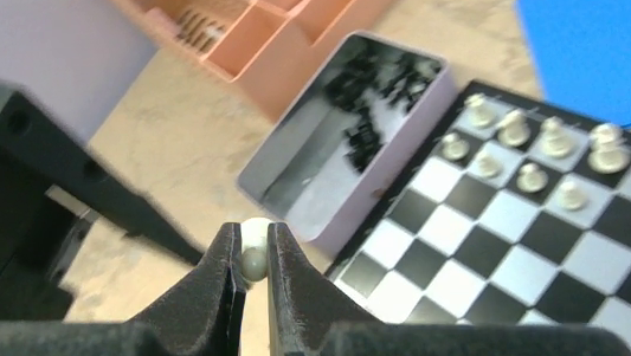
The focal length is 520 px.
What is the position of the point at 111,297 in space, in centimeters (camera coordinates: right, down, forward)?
(-22.7, 13.3, 54.9)

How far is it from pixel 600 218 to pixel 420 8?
0.926 feet

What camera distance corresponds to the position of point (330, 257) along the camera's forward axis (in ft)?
1.43

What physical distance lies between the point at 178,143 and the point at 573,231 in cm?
43.4

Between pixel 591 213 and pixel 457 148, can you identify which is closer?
pixel 591 213

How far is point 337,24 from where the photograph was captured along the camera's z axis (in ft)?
1.73

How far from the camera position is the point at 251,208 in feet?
1.69

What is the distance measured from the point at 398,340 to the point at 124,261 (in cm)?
58.2

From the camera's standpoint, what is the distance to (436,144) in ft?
1.44

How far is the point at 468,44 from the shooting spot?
492 millimetres

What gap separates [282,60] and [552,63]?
235 millimetres

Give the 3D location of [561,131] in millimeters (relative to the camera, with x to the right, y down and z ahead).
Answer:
(174, -33, 387)

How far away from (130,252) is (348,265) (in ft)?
0.91

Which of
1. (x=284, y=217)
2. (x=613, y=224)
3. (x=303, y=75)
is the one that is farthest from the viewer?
(x=303, y=75)

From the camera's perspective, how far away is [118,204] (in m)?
0.19

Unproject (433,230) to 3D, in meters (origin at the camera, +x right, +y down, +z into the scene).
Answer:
(0.089, 0.040, 0.404)

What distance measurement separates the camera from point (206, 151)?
0.59 m

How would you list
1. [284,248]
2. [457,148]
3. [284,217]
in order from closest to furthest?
[284,248] < [457,148] < [284,217]

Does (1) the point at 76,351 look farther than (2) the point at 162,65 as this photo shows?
No

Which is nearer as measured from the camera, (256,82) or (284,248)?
(284,248)

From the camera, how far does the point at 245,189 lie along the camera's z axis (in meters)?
0.49

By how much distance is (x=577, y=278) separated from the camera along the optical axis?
34.5 centimetres

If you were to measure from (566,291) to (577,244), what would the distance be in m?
0.03
